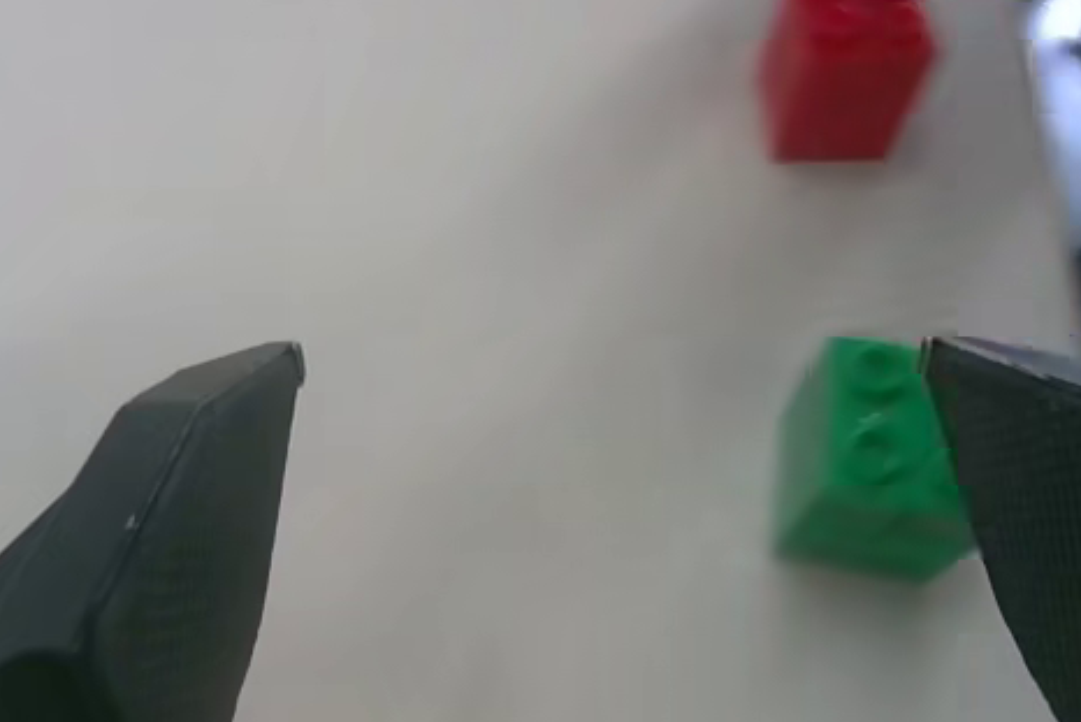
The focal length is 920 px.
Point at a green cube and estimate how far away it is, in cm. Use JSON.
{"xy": [866, 491], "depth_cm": 14.5}
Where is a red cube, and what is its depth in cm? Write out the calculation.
Pixel: (850, 49)
Edges: (759, 64), (933, 58)
Size in pixels = √((933 - 759)² + (64 - 58)²) = 174 px
Physical size ≈ 4.1 cm
Depth = focal length · physical size / size in pixels = 920 · 4.1 / 174 = 21.7 cm
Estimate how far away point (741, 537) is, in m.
0.166
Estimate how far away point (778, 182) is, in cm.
21.7
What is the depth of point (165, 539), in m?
0.066
